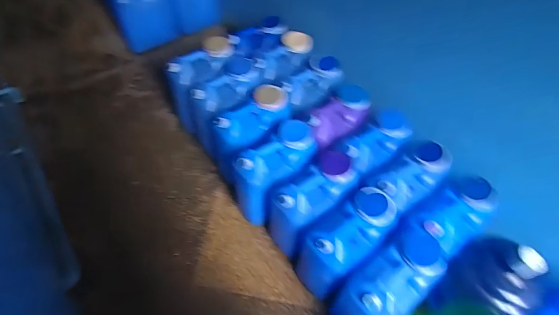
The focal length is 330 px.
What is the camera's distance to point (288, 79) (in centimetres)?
149.3

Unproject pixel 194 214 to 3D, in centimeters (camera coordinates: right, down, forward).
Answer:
(-39.6, 26.6, 153.7)

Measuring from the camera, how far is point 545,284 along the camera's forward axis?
40.29 inches

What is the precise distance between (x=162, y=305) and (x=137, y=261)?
21.4 cm

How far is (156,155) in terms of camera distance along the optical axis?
166.5 cm

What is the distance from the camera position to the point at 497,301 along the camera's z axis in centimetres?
103.4

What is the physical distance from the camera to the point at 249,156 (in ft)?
3.944

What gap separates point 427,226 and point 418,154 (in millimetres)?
303

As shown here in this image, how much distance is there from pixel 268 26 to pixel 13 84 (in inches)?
63.85

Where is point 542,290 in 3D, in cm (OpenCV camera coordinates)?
(79.6, 40.3, 102.0)

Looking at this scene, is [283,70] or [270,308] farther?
[283,70]

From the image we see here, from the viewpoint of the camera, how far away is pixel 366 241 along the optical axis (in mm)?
1107

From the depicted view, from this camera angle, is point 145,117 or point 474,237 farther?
point 145,117

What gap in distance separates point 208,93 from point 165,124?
1.547ft

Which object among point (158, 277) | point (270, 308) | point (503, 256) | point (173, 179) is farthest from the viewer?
point (173, 179)

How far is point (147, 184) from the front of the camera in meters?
1.559

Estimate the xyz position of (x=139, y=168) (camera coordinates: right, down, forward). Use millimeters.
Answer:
(-675, 53, 1593)

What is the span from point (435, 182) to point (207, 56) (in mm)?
1125

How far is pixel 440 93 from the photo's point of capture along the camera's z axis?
129.5 centimetres

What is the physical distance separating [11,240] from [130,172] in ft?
1.721

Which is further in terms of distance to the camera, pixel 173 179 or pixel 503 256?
pixel 173 179

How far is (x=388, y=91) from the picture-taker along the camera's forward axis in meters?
1.454

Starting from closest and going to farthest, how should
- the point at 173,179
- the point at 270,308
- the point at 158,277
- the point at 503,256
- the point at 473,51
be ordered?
1. the point at 503,256
2. the point at 473,51
3. the point at 270,308
4. the point at 158,277
5. the point at 173,179
